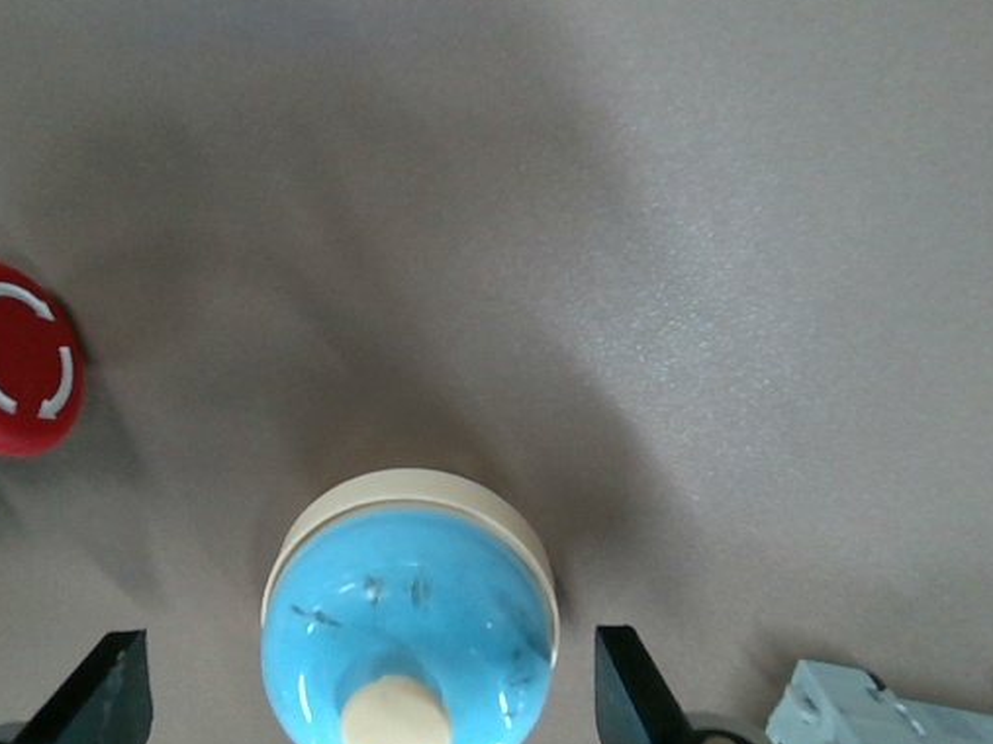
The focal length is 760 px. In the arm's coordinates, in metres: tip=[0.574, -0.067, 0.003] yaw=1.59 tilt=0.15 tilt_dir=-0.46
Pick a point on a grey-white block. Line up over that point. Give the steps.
Grey-white block: at (907, 737)
Spot straight below the gripper: (371, 640)
Offset right in the image: about 0.108 m
Offset up in the image: about -0.012 m
Image right, in the arm's axes = (cos(yaw), sin(yaw)) = (cos(1.59), sin(1.59)) = (-0.019, 1.000)
Image up, in the arm's axes = (-sin(yaw), cos(yaw)) = (-1.000, -0.019)
Move = offset right * image right + offset up * image up = 0.108 * (-0.019, 1.000) + (-0.012) * (-1.000, -0.019) = (0.010, 0.108) m
New position = tip + move = (0.574, -0.067) + (0.010, 0.108) = (0.584, 0.041) m
Distance to move = sqrt(0.010^2 + 0.108^2) = 0.108 m
Lined up before moving (within 0.02 m)? 0.108 >= 0.02, so no
